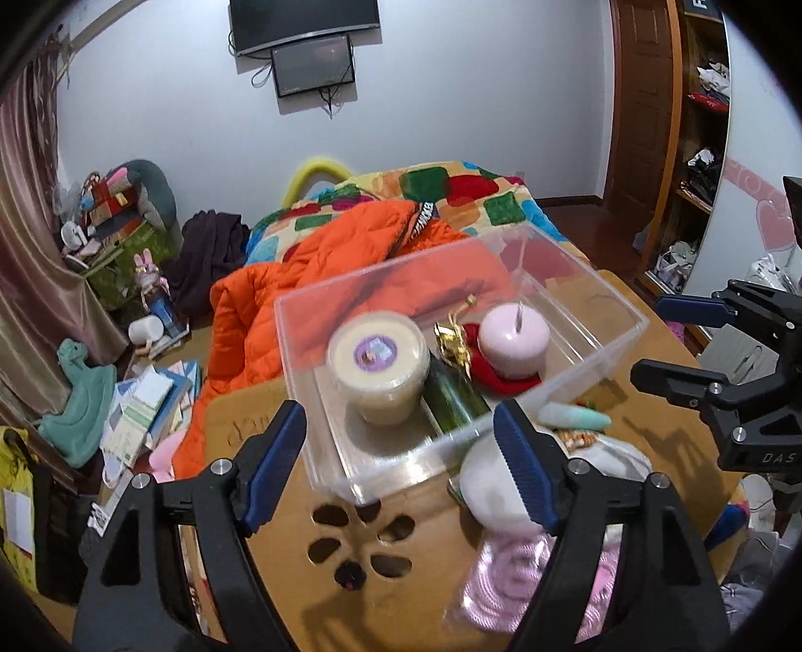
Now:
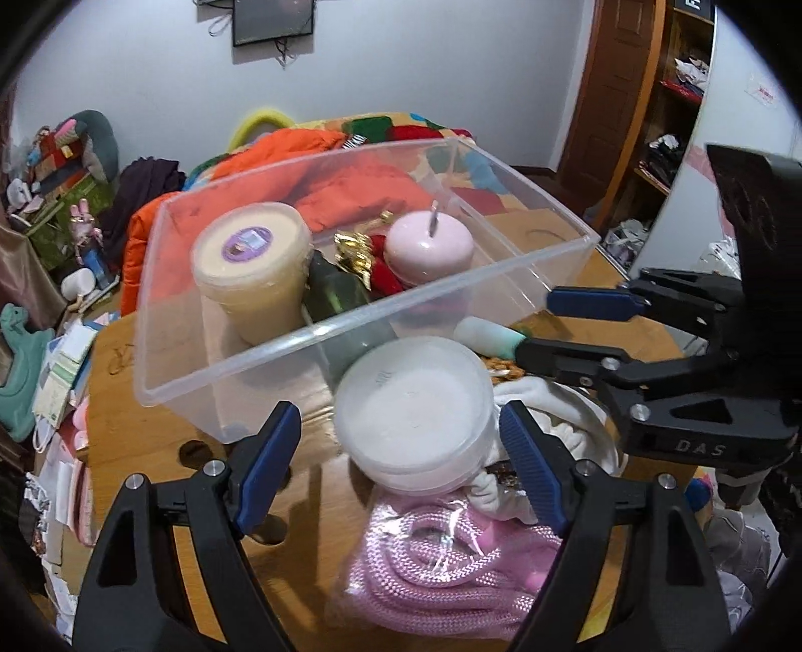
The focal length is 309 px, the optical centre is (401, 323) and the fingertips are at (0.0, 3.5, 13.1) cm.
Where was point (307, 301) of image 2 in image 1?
[425, 395]
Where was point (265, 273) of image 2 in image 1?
[399, 383]
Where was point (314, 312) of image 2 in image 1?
[433, 405]
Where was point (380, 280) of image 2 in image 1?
[478, 370]
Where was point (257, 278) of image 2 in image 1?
[392, 387]
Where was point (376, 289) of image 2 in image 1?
[475, 377]
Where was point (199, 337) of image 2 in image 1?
[323, 417]
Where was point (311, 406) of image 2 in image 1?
[430, 475]
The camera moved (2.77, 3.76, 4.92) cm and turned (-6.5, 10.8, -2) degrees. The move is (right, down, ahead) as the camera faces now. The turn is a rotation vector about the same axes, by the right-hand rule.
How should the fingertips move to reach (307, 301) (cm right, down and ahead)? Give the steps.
In image 1: (425, 395)
Lens distortion: too large to triangulate
Depth: about 16.5 cm
Right of the camera: about -5.2 cm
Down from the camera: about -1.2 cm
From the fingertips = (right, down, depth) - fingertips = (-5.2, -1.2, 16.5) - (0.0, 3.5, 13.1) = (-5.2, -4.7, 3.4) cm
Between the fingers? no
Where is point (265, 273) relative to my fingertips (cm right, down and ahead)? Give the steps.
In image 1: (399, 383)
Lens distortion: too large to triangulate
Depth: about 13.6 cm
Right of the camera: about -6.5 cm
Down from the camera: about -2.4 cm
From the fingertips = (right, down, depth) - fingertips = (-6.5, -2.4, 13.6) - (0.0, 3.5, 13.1) = (-6.5, -5.9, 0.5) cm
Between the fingers? no
